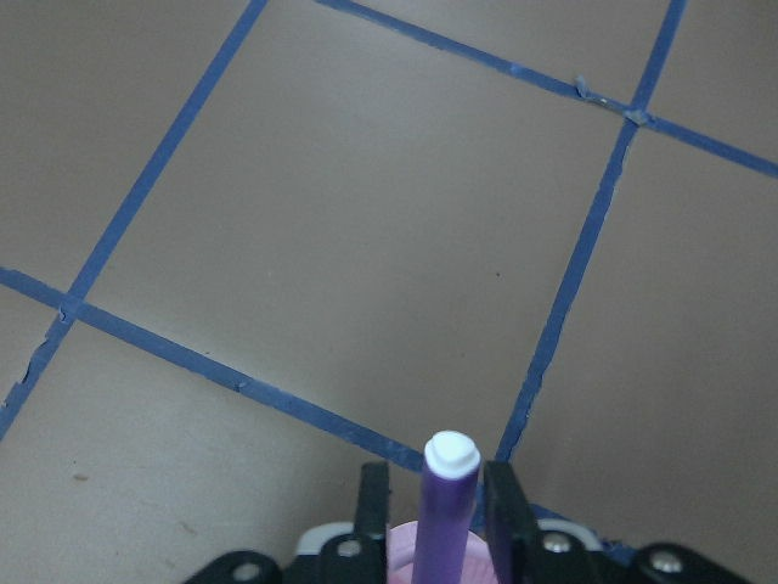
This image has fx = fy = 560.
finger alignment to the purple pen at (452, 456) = right by 4 mm, then up by 15 mm
